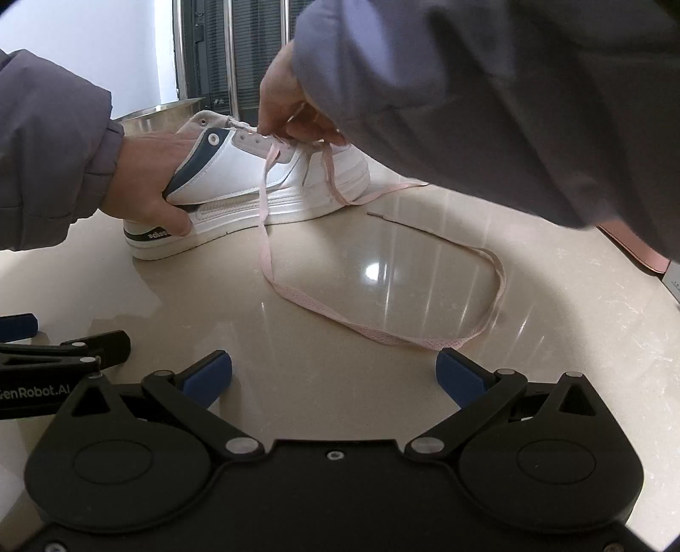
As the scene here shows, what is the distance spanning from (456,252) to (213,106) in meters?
0.71

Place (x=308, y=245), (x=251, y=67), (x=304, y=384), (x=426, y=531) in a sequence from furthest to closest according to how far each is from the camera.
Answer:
(x=251, y=67) > (x=308, y=245) > (x=304, y=384) > (x=426, y=531)

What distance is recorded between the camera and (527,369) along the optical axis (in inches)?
5.87

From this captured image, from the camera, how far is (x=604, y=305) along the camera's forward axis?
7.28 inches

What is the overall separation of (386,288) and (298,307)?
2.33 inches

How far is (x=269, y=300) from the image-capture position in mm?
200

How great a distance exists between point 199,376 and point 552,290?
23.8 centimetres

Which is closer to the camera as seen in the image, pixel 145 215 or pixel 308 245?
pixel 145 215

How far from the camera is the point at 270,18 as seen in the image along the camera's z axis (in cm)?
50.6

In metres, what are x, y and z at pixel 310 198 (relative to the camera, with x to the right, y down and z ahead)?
(-0.019, -0.079, 0.273)

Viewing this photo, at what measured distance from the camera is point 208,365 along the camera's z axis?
10.1cm

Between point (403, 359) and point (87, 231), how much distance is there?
379 mm

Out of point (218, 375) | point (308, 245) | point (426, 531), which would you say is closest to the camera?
point (426, 531)

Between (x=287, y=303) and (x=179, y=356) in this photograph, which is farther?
(x=287, y=303)

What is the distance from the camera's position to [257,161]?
23.4 centimetres

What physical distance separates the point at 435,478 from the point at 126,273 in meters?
0.27

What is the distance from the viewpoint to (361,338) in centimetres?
17.4

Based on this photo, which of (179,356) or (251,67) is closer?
(179,356)

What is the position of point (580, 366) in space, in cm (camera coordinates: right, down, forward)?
(14.9, 4.7, 14.5)

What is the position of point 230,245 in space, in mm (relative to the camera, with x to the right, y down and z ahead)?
(-85, -37, 254)

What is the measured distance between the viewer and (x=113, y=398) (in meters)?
0.06

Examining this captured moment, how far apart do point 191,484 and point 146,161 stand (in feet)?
0.72

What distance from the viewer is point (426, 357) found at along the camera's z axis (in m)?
0.16
